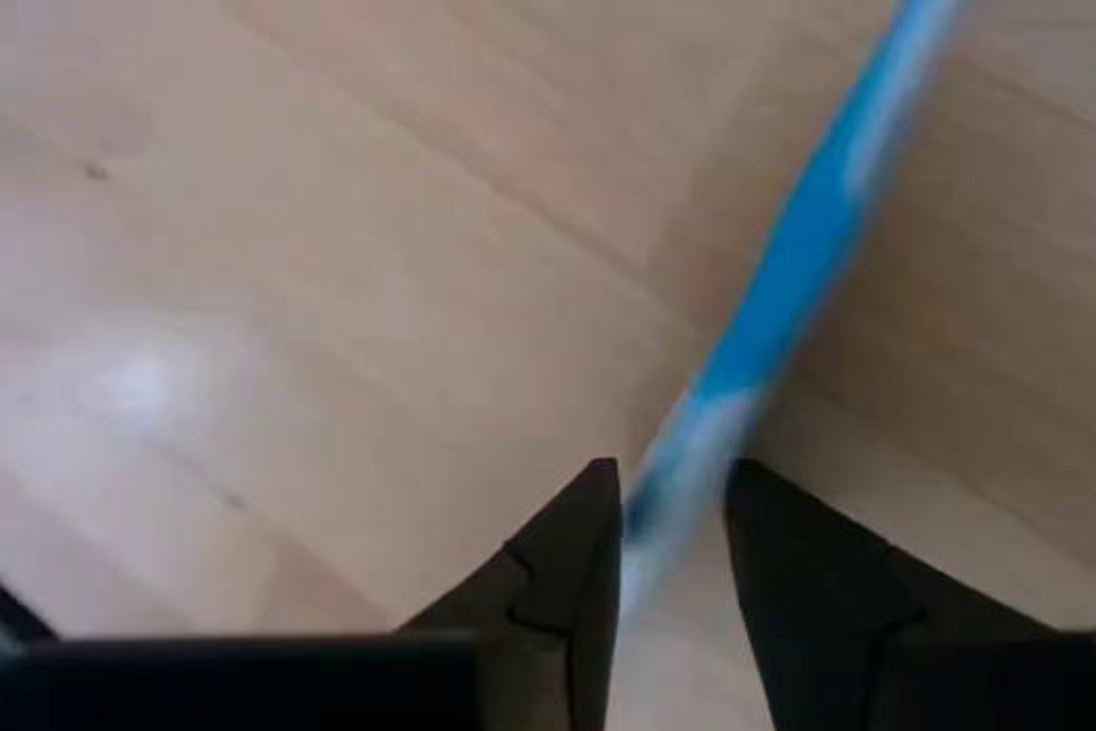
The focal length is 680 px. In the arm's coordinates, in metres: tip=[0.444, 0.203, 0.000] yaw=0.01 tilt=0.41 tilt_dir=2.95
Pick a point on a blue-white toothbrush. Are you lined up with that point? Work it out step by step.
Blue-white toothbrush: pixel (811, 232)
Spot straight below the gripper: (686, 485)
Error right in the picture ≈ 0.016 m
Error up in the picture ≈ 0.041 m
Picture right, in the arm's axes = (cos(yaw), sin(yaw)) = (cos(0.01), sin(0.01)) = (1.000, 0.010)
Picture up, in the arm's axes = (-sin(yaw), cos(yaw)) = (-0.010, 1.000)
Move = error right * picture right + error up * picture up = 0.016 * (1.000, 0.010) + 0.041 * (-0.010, 1.000) = (0.016, 0.041) m
Goal = tip + move = (0.444, 0.203) + (0.016, 0.041) = (0.460, 0.244) m
Distance to move = sqrt(0.016^2 + 0.041^2) = 0.044 m
Lined up (within 0.02 m)? 0.044 >= 0.02, so no
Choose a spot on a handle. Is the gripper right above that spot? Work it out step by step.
Handle: pixel (670, 534)
Spot straight below the gripper: (686, 485)
Error right in the picture ≈ -0.003 m
Error up in the picture ≈ -0.010 m
Picture right, in the arm's axes = (cos(yaw), sin(yaw)) = (cos(0.01), sin(0.01)) = (1.000, 0.010)
Picture up, in the arm's axes = (-sin(yaw), cos(yaw)) = (-0.010, 1.000)
Move = error right * picture right + error up * picture up = -0.003 * (1.000, 0.010) + (-0.010) * (-0.010, 1.000) = (-0.003, -0.010) m
Goal = tip + move = (0.444, 0.203) + (-0.003, -0.010) = (0.441, 0.193) m
Distance to move = sqrt((-0.003)^2 + (-0.010)^2) = 0.010 m
Lined up (within 0.02 m)? 0.010 < 0.02, so yes
